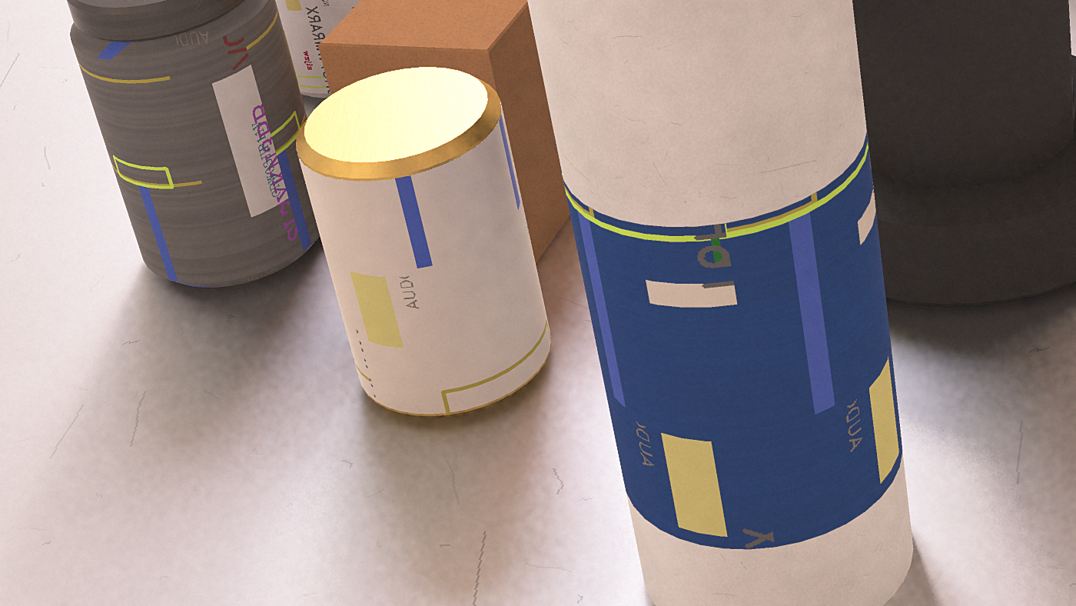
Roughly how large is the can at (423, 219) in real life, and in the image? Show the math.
True size ≈ 12.7 cm
Edge pixels: (384, 73), (474, 411)
Apparent size = √((474 − 384)² + (411 − 73)²) = 350 px
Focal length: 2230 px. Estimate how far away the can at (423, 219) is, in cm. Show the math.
Depth = focal length × true size / apparent size = 2230 × 12.7 / 350 = 80.9 cm
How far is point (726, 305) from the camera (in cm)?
61.7
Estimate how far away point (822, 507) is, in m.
0.660
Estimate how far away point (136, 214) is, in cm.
91.3
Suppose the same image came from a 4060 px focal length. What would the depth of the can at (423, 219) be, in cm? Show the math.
Depth = focal length × true size / apparent size = 4060 × 12.7 / 350 = 147.3 cm
